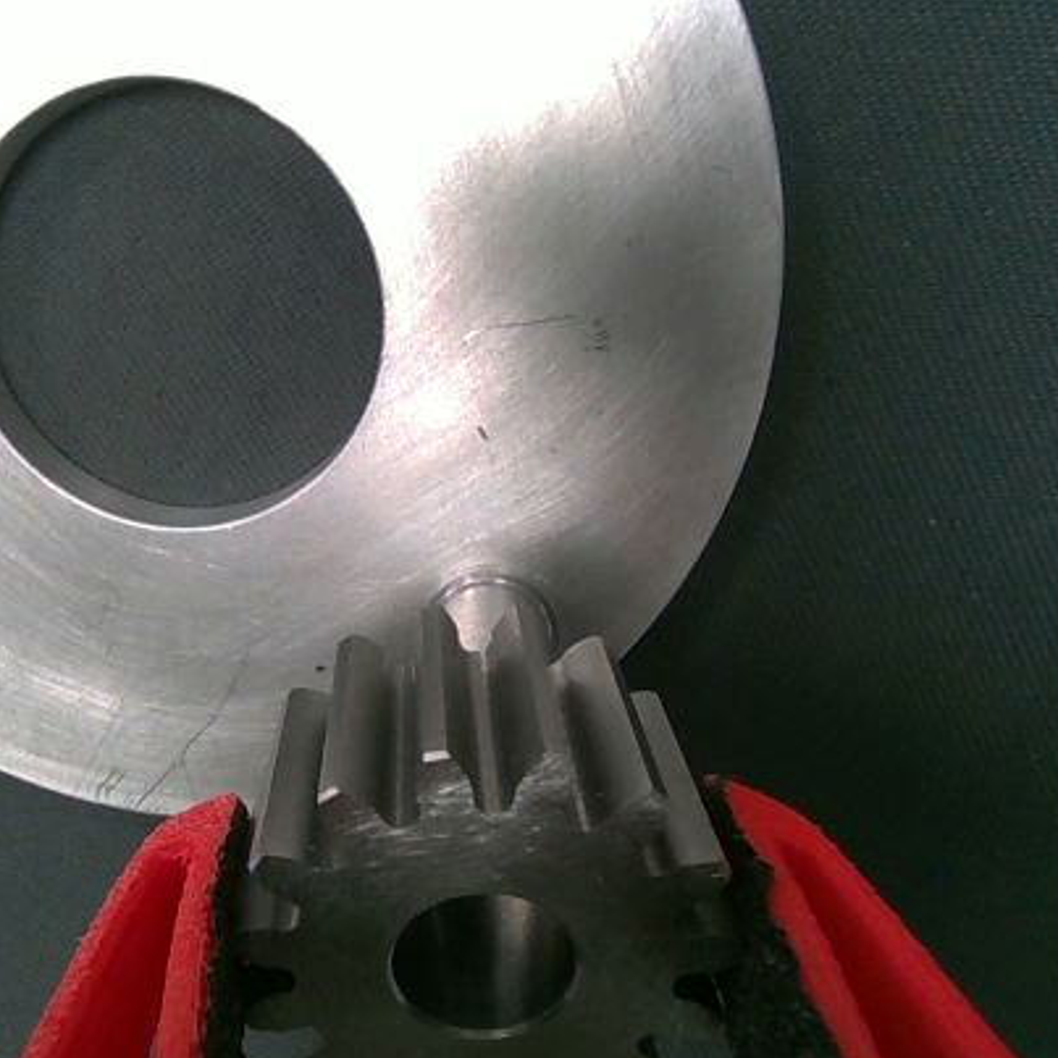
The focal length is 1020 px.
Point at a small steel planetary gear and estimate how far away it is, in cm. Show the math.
Location: (489, 878)
Edges: (258, 965), (688, 777)
Span in the image = √((688 - 258)² + (965 - 777)²) = 469 px
Physical span ≈ 3.8 cm
Depth = focal length · physical span / span in the image = 1020 · 3.8 / 469 = 8.3 cm
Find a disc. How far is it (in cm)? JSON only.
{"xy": [536, 108], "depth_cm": 9.8}
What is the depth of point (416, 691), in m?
0.087
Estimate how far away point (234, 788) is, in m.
0.131
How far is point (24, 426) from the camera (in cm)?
12.0
